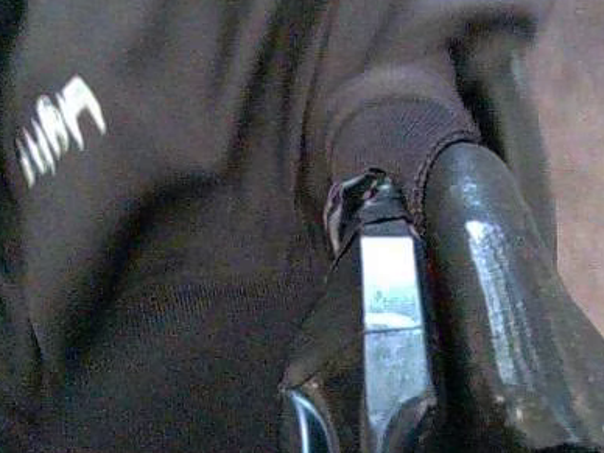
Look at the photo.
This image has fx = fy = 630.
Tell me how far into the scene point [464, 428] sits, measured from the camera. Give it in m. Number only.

0.058

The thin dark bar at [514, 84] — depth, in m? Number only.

0.145

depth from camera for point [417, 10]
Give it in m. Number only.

0.149

